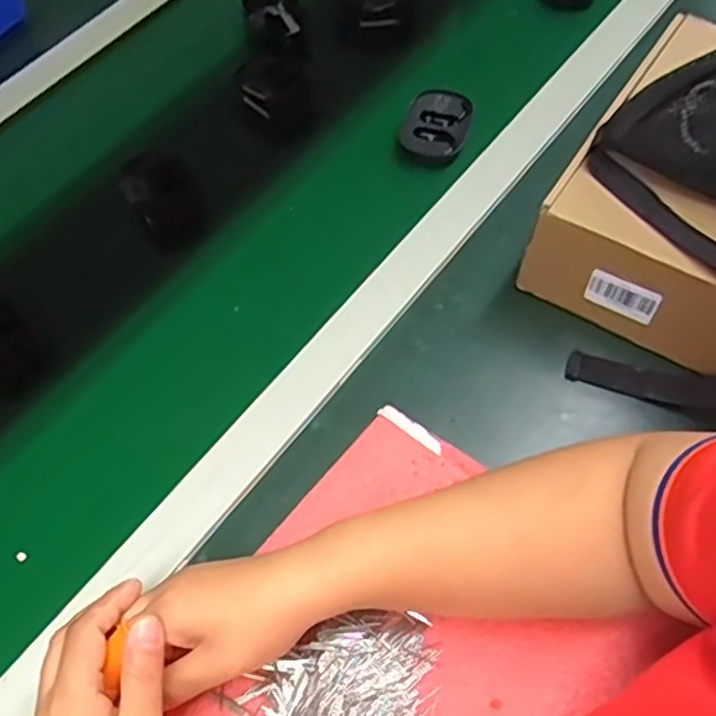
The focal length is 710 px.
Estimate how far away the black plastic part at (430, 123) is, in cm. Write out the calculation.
Edges: (451, 90), (423, 165)
Physical size ≈ 7.4 cm
Apparent size = √((451 - 423)² + (165 - 90)²) = 80 px
Distance from the camera = focal length × physical size / apparent size = 710 × 7.4 / 80 = 65.7 cm
